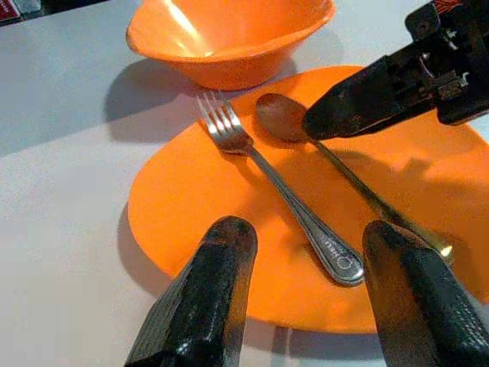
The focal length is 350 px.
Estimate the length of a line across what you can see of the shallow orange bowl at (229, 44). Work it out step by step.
Physical size ≈ 14.2 cm
Opposite edges: (128, 44), (298, 44)
Size in the image = 298 − 128 = 170 px
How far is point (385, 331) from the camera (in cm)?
8.7
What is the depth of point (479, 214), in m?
0.192
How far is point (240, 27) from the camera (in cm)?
37.4
